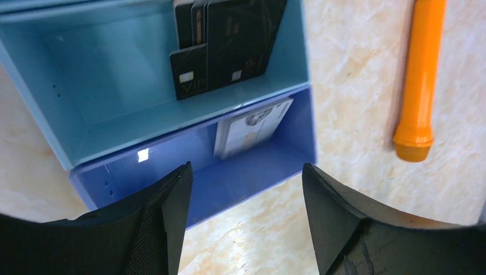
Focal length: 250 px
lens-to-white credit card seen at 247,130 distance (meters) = 0.201
